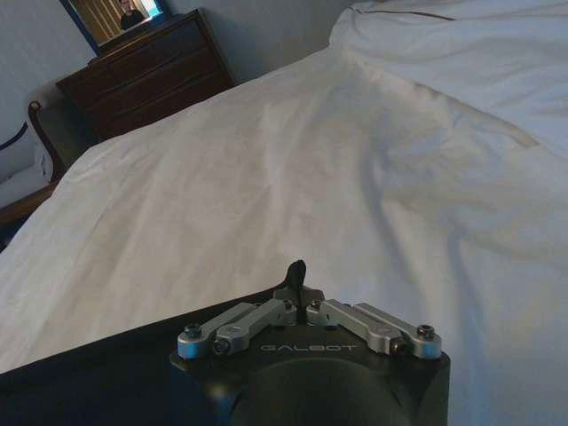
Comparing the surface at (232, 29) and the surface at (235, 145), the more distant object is the surface at (232, 29).
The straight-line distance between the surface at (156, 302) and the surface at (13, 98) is 3.424 m.
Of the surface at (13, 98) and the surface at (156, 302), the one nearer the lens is the surface at (156, 302).
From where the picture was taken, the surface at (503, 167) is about 0.417 m away.
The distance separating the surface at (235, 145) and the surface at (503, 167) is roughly 0.517 m.
